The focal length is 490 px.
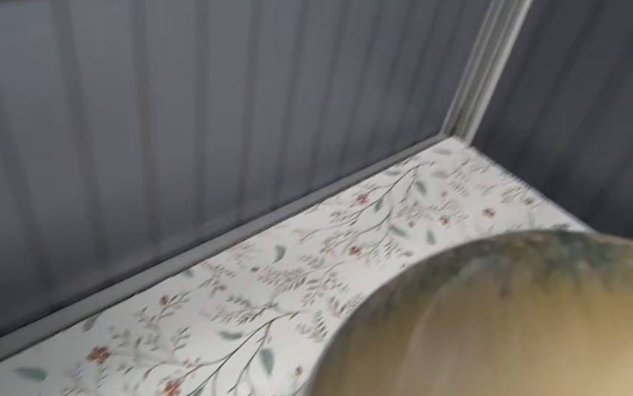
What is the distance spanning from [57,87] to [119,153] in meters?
0.082

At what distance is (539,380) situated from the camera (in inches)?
2.48

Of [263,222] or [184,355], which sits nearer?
[184,355]

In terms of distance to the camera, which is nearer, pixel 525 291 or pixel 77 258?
pixel 525 291

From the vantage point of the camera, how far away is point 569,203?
0.755 m

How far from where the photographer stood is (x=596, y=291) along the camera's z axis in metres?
0.076

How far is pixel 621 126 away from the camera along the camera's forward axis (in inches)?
26.58

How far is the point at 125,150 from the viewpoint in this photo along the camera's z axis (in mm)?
436

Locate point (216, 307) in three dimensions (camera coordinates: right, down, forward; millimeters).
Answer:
(-105, 106, 494)

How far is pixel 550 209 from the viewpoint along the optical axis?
711mm

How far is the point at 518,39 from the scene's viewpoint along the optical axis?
0.744 m

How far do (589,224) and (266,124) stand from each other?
503 mm

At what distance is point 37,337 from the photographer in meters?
0.441

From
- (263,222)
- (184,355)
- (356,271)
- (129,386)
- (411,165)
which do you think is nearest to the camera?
(129,386)

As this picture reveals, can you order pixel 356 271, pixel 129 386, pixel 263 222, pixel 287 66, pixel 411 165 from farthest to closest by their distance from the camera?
pixel 411 165 → pixel 263 222 → pixel 356 271 → pixel 287 66 → pixel 129 386

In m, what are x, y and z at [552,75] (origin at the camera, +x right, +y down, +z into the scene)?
(0.323, -0.155, 0.723)

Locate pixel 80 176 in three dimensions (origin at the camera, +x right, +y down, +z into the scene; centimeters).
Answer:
(-20.7, -1.6, 42.0)

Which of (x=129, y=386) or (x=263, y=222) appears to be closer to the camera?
(x=129, y=386)

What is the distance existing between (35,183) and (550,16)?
0.660 meters

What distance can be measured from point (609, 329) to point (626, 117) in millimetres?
705

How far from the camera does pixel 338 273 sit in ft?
1.830

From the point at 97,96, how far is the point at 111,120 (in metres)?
0.026
